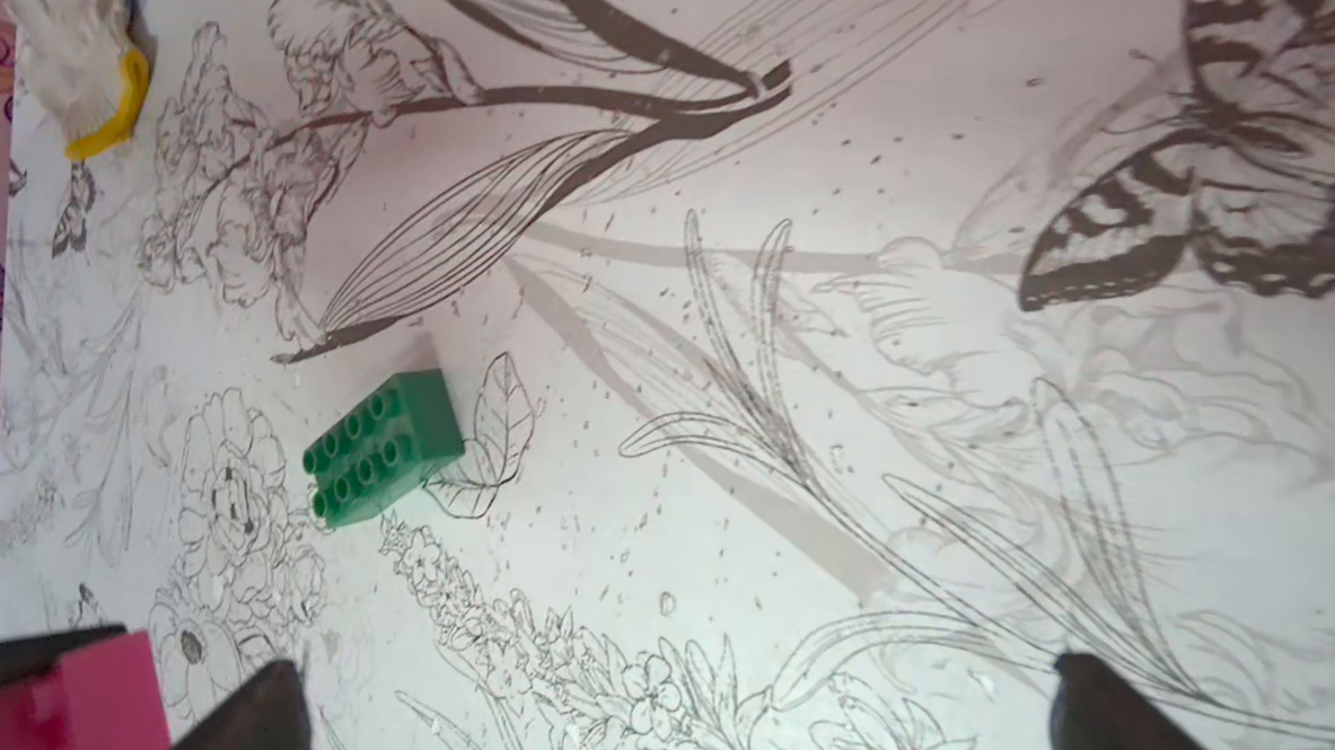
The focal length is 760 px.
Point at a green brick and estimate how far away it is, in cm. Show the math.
Pixel: (375, 457)
Opposite edges: (312, 502), (449, 398)
Size in the image = √((449 − 312)² + (502 − 398)²) = 172 px
Physical size ≈ 6.5 cm
Depth = focal length × physical size ÷ size in the image = 760 × 6.5 ÷ 172 = 28.7 cm
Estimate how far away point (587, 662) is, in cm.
23.7
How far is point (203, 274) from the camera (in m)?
0.390
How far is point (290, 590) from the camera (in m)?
0.335
